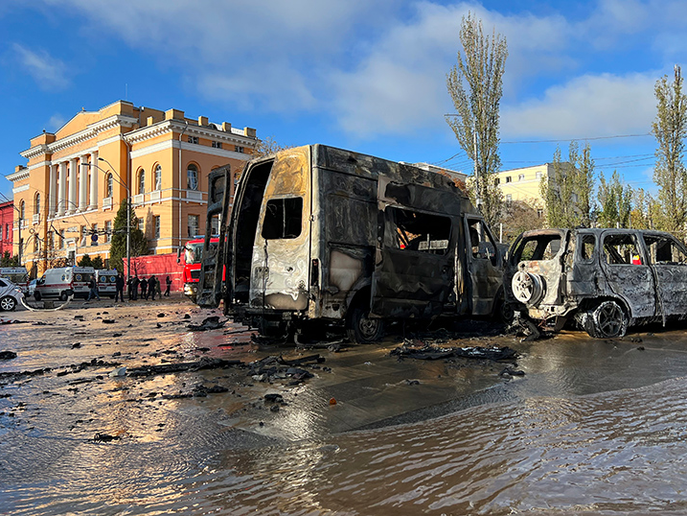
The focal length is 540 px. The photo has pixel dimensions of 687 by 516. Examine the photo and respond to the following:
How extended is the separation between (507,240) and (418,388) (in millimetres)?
37502

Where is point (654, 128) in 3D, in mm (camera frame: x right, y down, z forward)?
(15508, -6466, 26381)

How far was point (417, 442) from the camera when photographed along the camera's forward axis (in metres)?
3.81

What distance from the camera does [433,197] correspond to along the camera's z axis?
9.14m

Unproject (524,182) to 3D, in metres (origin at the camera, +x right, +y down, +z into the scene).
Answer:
(26.51, -11.01, 78.00)

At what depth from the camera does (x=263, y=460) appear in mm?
3514

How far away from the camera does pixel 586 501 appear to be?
2786 millimetres

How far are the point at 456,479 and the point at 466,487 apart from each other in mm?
129

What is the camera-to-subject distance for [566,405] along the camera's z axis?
471 centimetres

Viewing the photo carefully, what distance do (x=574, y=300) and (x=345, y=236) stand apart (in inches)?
149

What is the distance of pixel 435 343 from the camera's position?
8.66 meters

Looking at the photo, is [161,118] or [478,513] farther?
[161,118]

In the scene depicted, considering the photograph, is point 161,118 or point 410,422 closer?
point 410,422

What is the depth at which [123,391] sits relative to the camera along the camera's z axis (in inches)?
225

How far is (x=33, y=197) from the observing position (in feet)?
219

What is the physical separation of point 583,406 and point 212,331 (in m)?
9.02

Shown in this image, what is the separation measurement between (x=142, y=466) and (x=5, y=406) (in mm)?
2612

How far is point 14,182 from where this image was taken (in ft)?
236

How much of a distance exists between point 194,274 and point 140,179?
32.6 meters

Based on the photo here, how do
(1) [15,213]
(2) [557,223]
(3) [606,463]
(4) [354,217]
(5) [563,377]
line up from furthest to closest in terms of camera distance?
(1) [15,213], (2) [557,223], (4) [354,217], (5) [563,377], (3) [606,463]

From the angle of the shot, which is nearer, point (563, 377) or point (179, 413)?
point (179, 413)

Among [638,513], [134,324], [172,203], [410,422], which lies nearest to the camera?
[638,513]

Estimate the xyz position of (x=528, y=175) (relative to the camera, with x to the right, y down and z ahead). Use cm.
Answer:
(2714, -1216, 7818)
